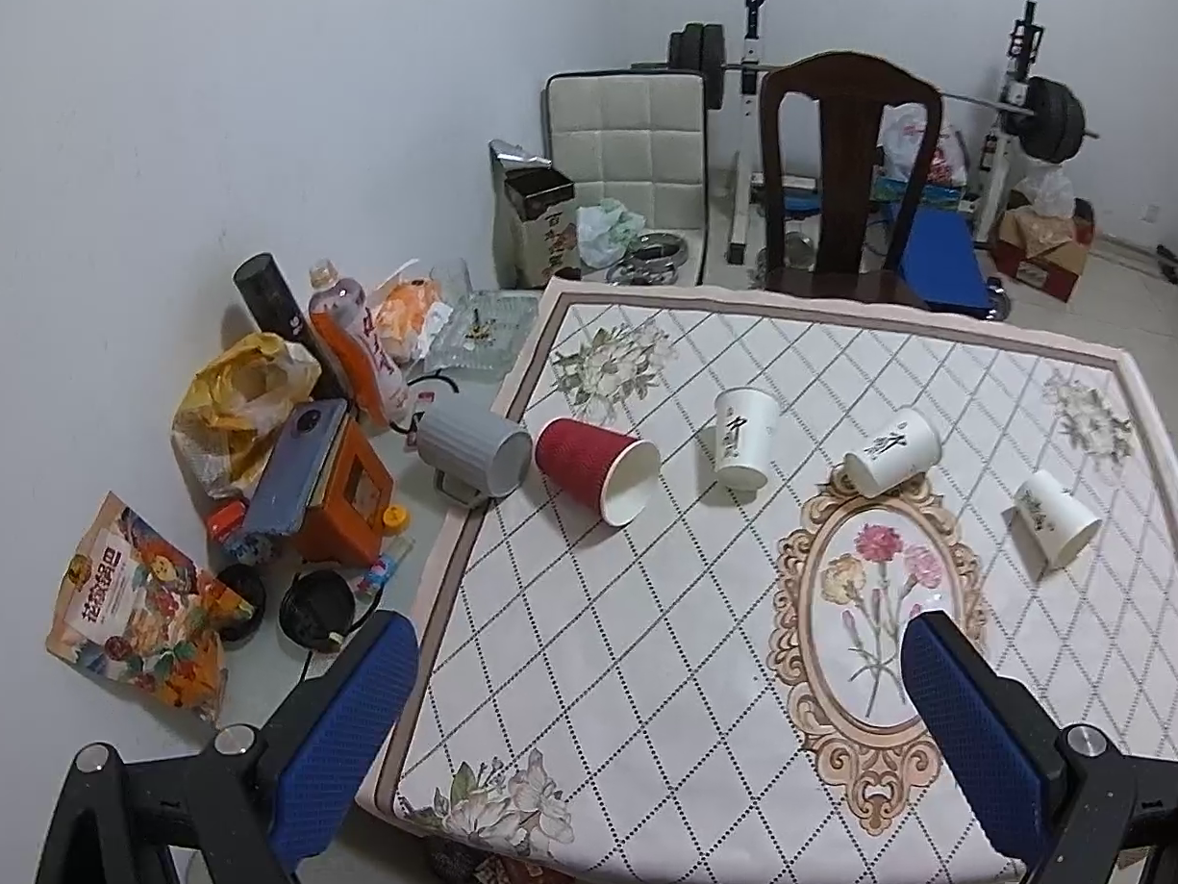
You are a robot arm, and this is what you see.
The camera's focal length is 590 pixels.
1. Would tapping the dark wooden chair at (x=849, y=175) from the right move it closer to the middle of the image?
Yes
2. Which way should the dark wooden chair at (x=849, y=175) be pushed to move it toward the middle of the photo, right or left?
Left
